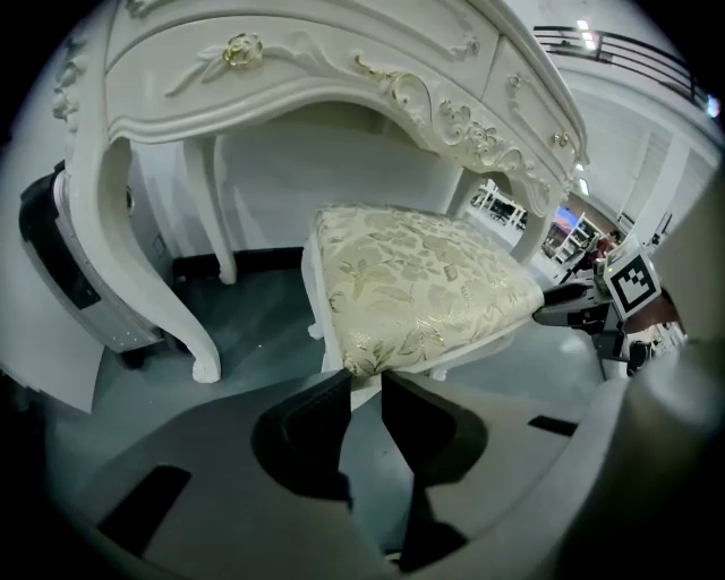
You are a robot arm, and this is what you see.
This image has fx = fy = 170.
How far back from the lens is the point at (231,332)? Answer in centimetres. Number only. 46
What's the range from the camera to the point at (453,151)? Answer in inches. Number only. 6
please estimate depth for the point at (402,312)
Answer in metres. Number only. 0.11
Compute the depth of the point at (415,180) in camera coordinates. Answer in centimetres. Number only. 60
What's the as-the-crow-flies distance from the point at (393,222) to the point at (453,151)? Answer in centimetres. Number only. 12
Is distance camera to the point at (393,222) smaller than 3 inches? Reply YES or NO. NO
